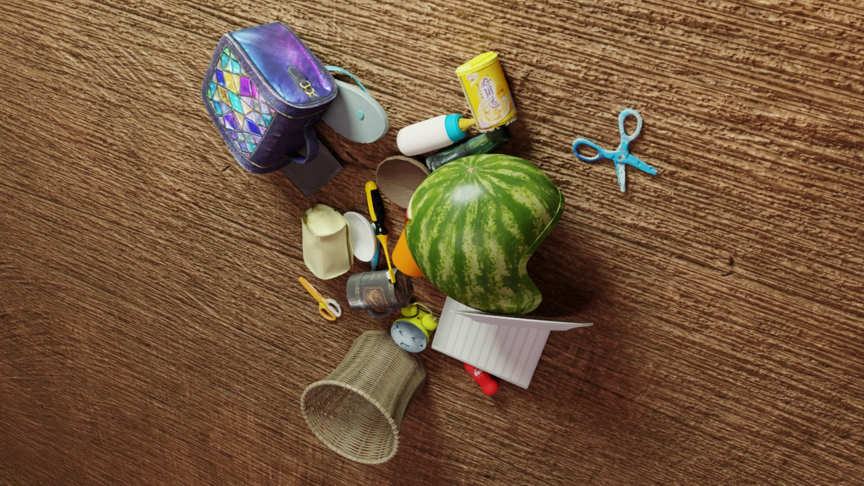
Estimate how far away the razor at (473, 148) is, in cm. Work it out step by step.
Edges: (425, 164), (509, 134)
Actual size across the line of sight ~ 14.6 cm
Apparent size = sqrt((509 - 425)**2 + (164 - 134)**2) = 89 px
Focal length ~ 620 px
Distance from the camera = focal length * actual size / apparent size = 620 * 14.6 / 89 = 101.7 cm
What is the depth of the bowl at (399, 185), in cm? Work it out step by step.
Edges: (417, 160), (390, 201)
Actual size across the line of sight ~ 8.8 cm
Apparent size = sqrt((417 - 390)**2 + (201 - 160)**2) = 49 px
Distance from the camera = focal length * actual size / apparent size = 620 * 8.8 / 49 = 111.3 cm
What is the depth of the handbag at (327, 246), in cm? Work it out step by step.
Edges: (319, 203), (331, 278)
Actual size across the line of sight ~ 15.1 cm
Apparent size = sqrt((331 - 319)**2 + (278 - 203)**2) = 76 px
Distance from the camera = focal length * actual size / apparent size = 620 * 15.1 / 76 = 123.2 cm
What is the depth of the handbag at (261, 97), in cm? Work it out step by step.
Edges: (267, 23), (267, 173)
Actual size across the line of sight ~ 25.3 cm
Apparent size = 173 - 23 = 150 px
Distance from the camera = focal length * actual size / apparent size = 620 * 25.3 / 150 = 104.6 cm
